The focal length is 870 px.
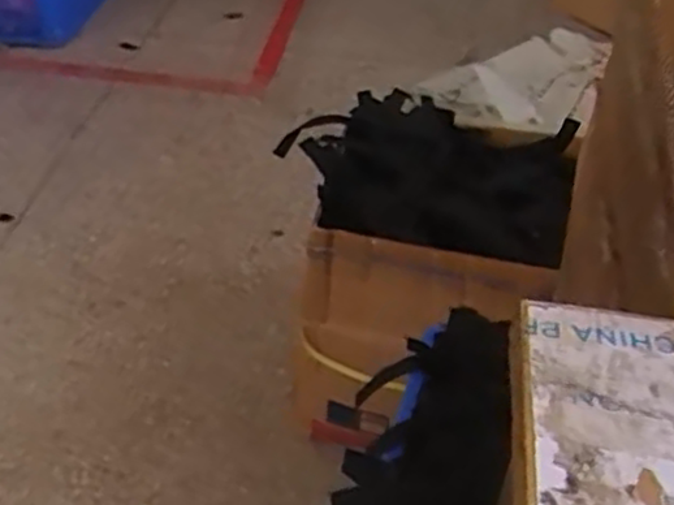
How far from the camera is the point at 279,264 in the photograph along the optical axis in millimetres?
1696

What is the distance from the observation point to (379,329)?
112.2 centimetres

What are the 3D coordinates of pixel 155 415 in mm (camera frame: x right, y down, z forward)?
(-280, 252, 1342)

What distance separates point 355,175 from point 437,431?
386 millimetres

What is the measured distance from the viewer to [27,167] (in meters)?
1.817

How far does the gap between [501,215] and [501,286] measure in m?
0.121

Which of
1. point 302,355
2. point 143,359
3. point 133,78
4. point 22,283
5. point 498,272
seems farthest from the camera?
point 133,78

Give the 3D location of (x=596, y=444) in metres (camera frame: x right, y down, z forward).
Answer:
(0.123, 0.091, 0.412)

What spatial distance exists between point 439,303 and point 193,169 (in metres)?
0.928

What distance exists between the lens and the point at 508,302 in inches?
42.12

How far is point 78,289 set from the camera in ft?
5.140

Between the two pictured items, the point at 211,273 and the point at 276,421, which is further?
the point at 211,273

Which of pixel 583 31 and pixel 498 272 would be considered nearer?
pixel 498 272

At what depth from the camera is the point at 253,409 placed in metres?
1.348

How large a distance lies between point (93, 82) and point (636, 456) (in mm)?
1784

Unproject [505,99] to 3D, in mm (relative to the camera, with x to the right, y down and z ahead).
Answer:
(389, -353, 1998)

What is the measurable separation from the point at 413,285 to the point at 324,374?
21.2cm

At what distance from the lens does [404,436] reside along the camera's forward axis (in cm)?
96.3

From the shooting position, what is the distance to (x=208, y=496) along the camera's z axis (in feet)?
4.079

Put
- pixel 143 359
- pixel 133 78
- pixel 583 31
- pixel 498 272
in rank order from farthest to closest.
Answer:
1. pixel 583 31
2. pixel 133 78
3. pixel 143 359
4. pixel 498 272

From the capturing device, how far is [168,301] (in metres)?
1.573

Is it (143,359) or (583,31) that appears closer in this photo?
(143,359)

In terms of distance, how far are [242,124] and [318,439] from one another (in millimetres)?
947
